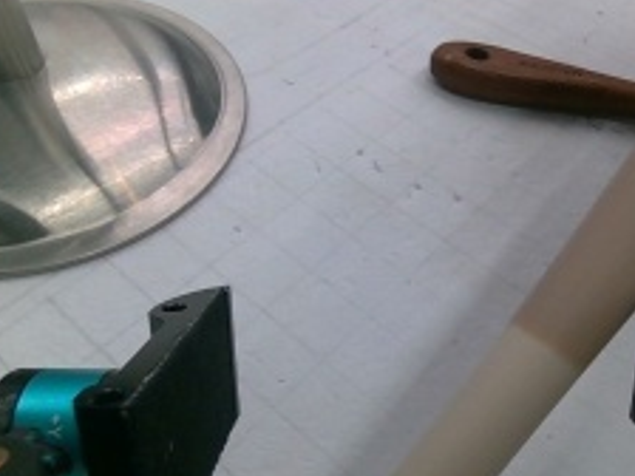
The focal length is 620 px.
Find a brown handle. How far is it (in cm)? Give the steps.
Location: (483, 72)
Edges: (543, 106), (554, 62)
Apparent size = sqrt((554 - 543)**2 + (106 - 62)**2) = 45 px
Physical size ~ 1.7 cm
Depth = focal length * physical size / apparent size = 620 * 1.7 / 45 = 23.4 cm
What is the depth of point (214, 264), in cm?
18.9
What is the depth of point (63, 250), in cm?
18.4
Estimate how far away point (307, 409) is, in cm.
16.5
